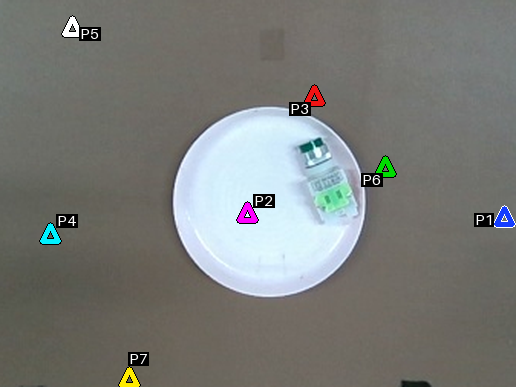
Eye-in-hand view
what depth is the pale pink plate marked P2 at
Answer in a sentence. The depth is 23.0 inches.
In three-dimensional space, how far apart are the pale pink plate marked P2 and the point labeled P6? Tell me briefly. Just about 5.6 inches.
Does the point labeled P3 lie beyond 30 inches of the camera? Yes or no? no
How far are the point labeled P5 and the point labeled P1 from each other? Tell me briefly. Approximately 18.2 inches.
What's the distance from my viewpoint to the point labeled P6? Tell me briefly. Around 22.9 inches.
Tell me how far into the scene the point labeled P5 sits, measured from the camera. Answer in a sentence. The depth is 22.3 inches.
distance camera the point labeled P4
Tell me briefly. Close to 23.4 inches.
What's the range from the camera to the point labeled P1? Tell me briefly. 23.1 inches or so.
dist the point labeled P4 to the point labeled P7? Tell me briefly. Straight line: 6.6 inches.
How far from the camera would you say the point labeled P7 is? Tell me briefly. Approximately 24.2 inches.
